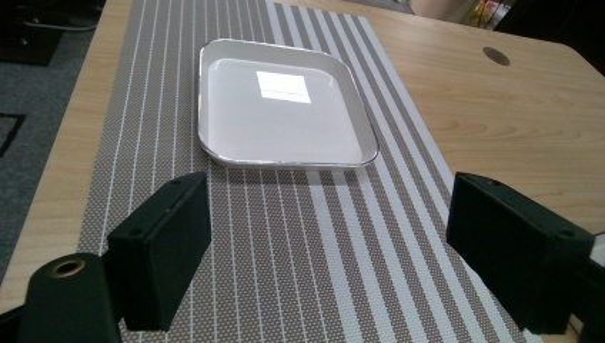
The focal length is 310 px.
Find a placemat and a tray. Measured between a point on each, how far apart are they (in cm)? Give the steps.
Placemat: pixel (330, 266), depth ≈ 21.2 cm
Tray: pixel (283, 116), depth ≈ 28.5 cm
Offset across the image ≈ 12.1 cm
Depth offset = 28.5 - 21.2 = 7.3 cm
Total distance = sqrt(offset across the image^2 + depth offset^2) = sqrt(12.1^2 + 7.3^2) = 14.1 cm
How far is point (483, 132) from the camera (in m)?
0.358
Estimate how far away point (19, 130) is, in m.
0.905
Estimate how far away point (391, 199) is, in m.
0.262
